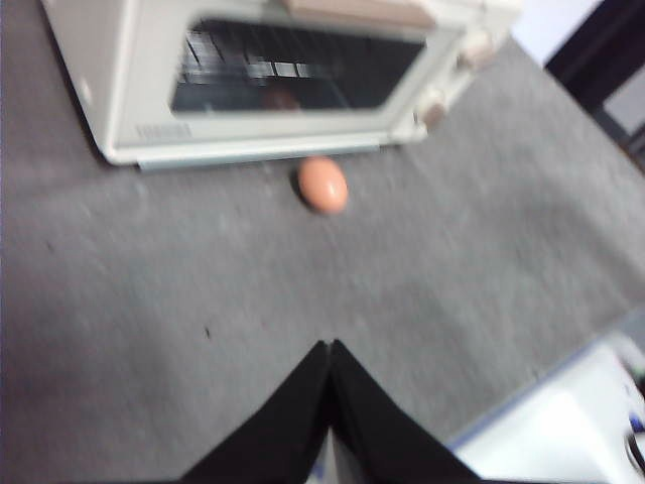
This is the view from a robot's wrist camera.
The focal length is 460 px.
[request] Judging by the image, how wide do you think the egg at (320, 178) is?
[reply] Around 4.6 cm, I'd say.
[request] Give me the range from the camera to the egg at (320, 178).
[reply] The camera is 43.3 cm from the egg at (320, 178).
